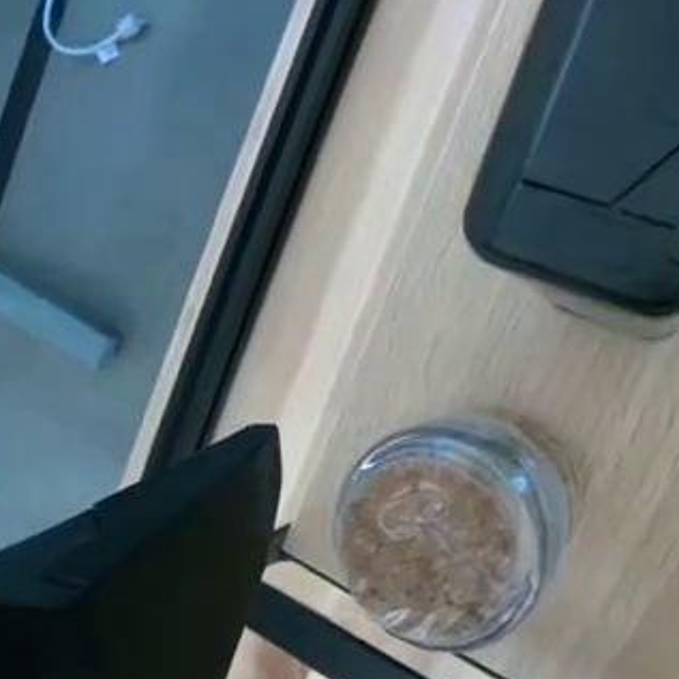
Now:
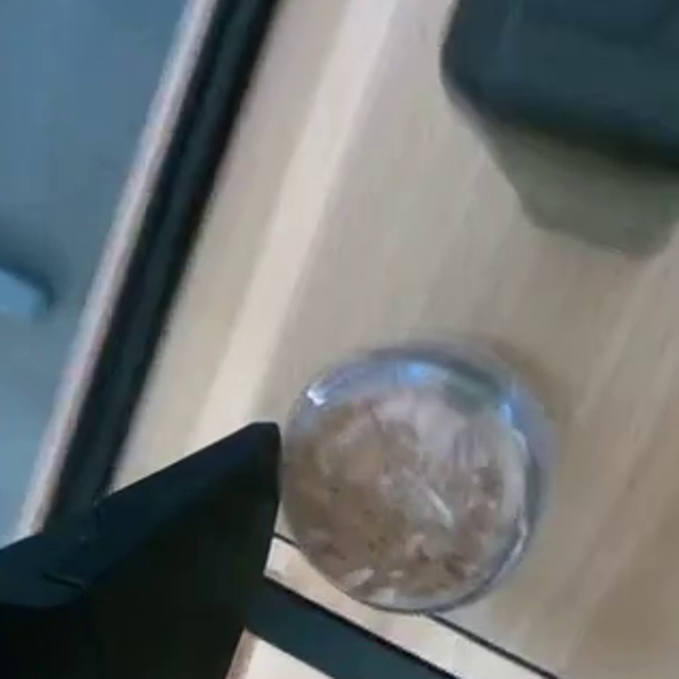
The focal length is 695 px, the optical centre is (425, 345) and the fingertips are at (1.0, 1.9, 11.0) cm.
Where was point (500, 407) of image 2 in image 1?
[517, 479]
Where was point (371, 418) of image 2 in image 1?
[411, 486]
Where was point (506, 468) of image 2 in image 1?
[520, 530]
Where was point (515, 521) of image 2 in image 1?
[528, 575]
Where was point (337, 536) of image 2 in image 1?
[380, 582]
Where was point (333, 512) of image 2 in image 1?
[377, 563]
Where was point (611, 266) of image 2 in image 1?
[625, 349]
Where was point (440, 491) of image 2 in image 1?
[464, 548]
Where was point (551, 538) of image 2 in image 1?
[573, 591]
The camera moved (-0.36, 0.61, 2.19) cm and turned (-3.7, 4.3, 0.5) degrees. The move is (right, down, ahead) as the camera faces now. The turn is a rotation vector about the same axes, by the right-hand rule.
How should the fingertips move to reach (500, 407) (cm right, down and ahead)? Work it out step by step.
In image 1: (517, 479)
Lens distortion: small
With the camera's turn undone = (517, 479) rotated by (3.7, -4.3, -0.5) degrees = (465, 432)
Disparity in x = 465 − 500 = -35 px
Pixels from centre = 465 − 425 = 40 px
Depth = (focal length × move right − pixels from centre × move ahead) ÷ disparity = (695 × (-0.36) − 40 × 2.19) ÷ (-35) = (-250.2 − 87.6) ÷ (-35) = -337.8 ÷ (-35) = 9.7 cm
Right of the camera = (x − centre x) × depth ÷ focal length = (500 − 425) × 9.7 ÷ 695 = 1.0 cm
Down from the camera = (y − centre y) × depth ÷ focal length = (407 − 345) × 9.7 ÷ 695 = 0.9 cm
Offset = (right, down, depth) − fingertips = (1.0, 0.9, 9.7) − (1.0, 1.9, 11.0) = (0.0, -1.0, -1.3) cm
Would closing now pinch that exact spot? maybe
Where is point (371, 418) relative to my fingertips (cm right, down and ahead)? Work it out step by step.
In image 1: (411, 486)
Lens distortion: small
With the camera's turn undone = (411, 486) rotated by (3.7, -4.3, -0.5) degrees = (360, 441)
Disparity in y = 441 − 418 = 23 px
Pixels from centre = 441 − 345 = 96 px
Depth = (focal length × move down − pixels from centre × move ahead) ÷ disparity = (695 × 0.61 − 96 × 2.19) ÷ 23 = (423.95 − 210.24) ÷ 23 = 213.71 ÷ 23 = 9.3 cm
Right of the camera = (x − centre x) × depth ÷ focal length = (371 − 425) × 9.3 ÷ 695 = -0.7 cm
Down from the camera = (y − centre y) × depth ÷ focal length = (418 − 345) × 9.3 ÷ 695 = 1.0 cm
Offset = (right, down, depth) − fingertips = (-0.7, 1.0, 9.3) − (1.0, 1.9, 11.0) = (-1.7, -0.9, -1.7) cm
Would closing now pinch that exact spot? maybe
